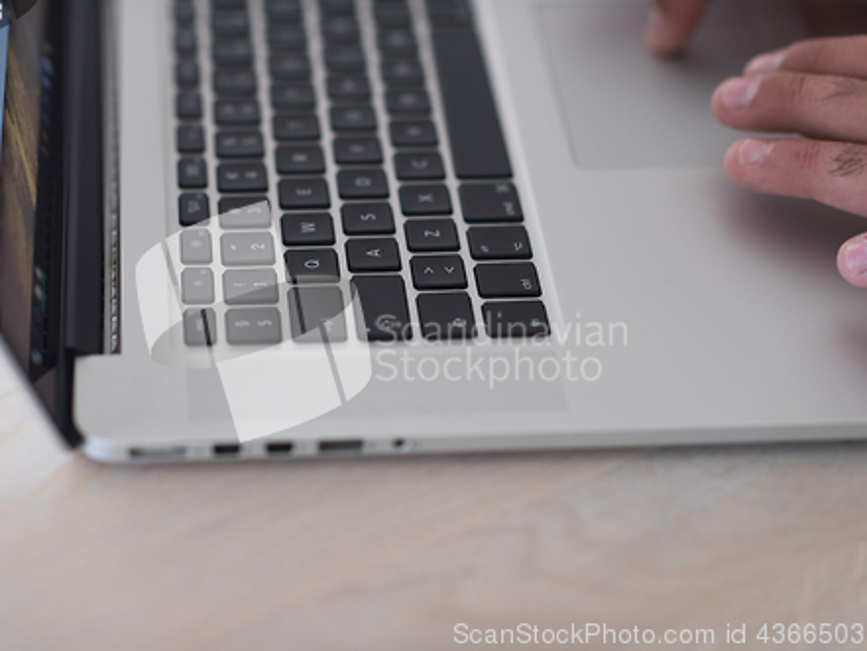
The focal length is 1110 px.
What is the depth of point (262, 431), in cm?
30.2
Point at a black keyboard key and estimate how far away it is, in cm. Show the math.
Pixel: (470, 107)
Edges: (451, 30), (486, 177)
Apparent span = √((486 - 451)² + (177 - 30)²) = 151 px
True span ≈ 5.3 cm
Distance from the camera = focal length · true span / apparent span = 1110 · 5.3 / 151 = 39.0 cm
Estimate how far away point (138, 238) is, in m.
0.339
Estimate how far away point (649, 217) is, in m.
0.356
